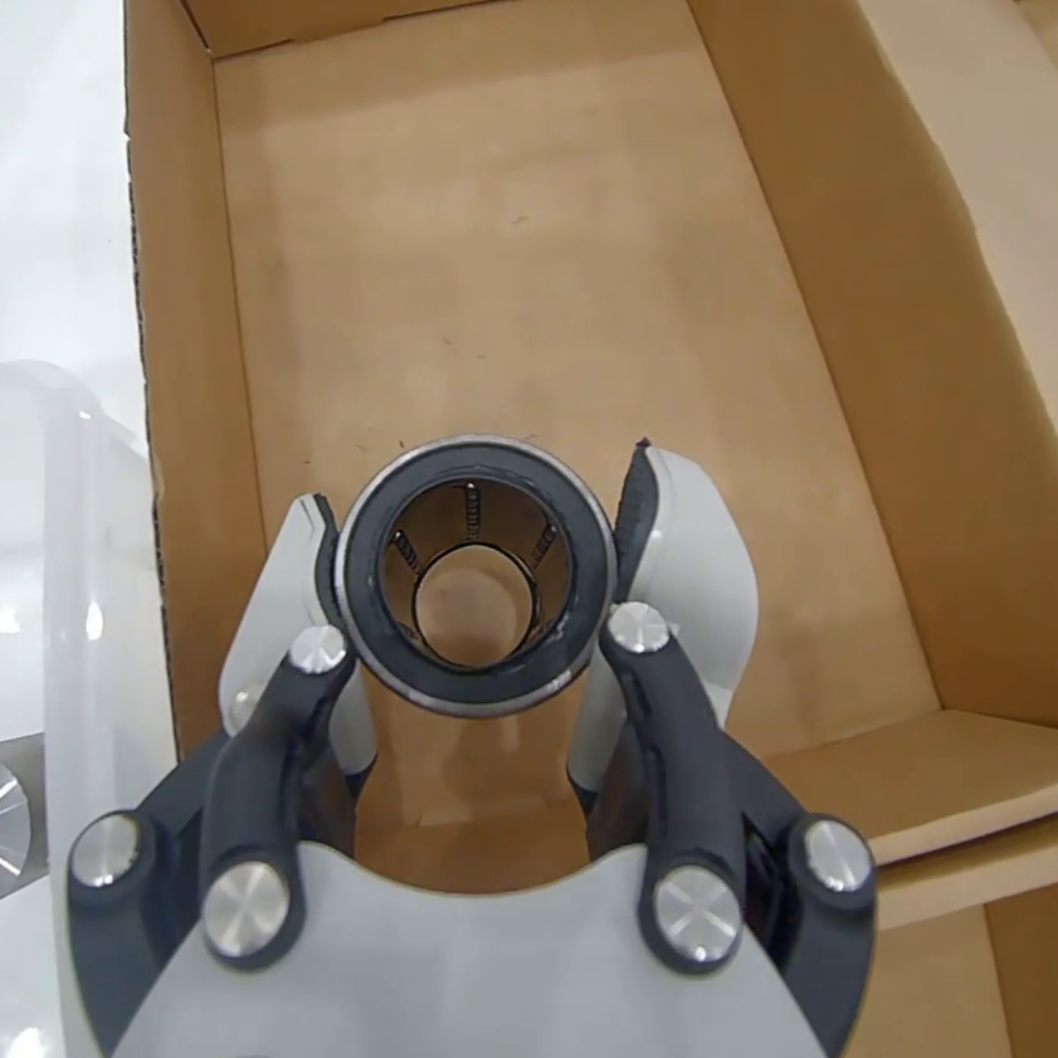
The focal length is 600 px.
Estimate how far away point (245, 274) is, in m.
0.22
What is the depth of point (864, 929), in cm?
6.2
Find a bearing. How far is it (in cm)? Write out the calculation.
Location: (356, 584)
Opposite edges: (423, 709), (522, 445)
Span in the image = √((522 - 423)² + (709 - 445)²) = 282 px
Physical span ≈ 5.0 cm
Distance = focal length × physical span / span in the image = 600 × 5.0 / 282 = 10.6 cm
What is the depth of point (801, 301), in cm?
20.9
